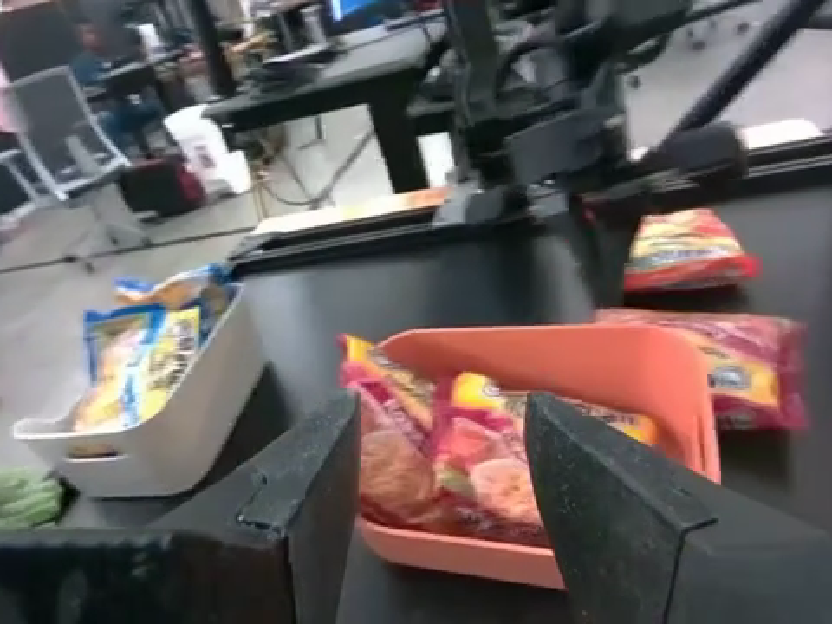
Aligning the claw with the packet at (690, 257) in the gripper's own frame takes 228 millimeters to the right and 53 millimeters down.
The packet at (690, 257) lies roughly 416 millimeters from the fingertips.
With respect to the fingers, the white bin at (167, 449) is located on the left.
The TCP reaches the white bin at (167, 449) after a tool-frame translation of 179 millimeters to the left, 180 millimeters down and 261 millimeters forward.
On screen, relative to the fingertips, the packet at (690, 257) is higher.
